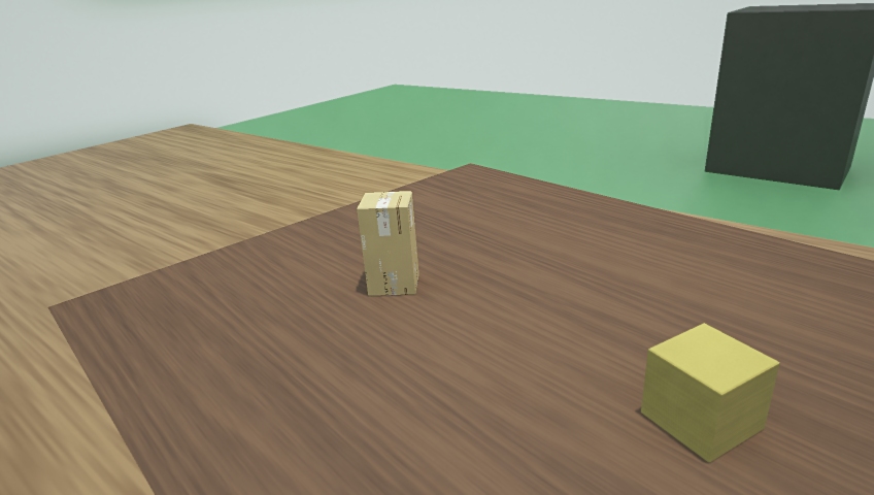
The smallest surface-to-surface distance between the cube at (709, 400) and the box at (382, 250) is 158 mm.
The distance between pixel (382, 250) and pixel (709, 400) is 201 mm.
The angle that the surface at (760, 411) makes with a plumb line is 0 deg.
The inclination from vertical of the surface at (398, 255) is 0 deg.
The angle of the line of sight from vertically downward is 65 deg.
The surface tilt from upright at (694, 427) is 0 deg.
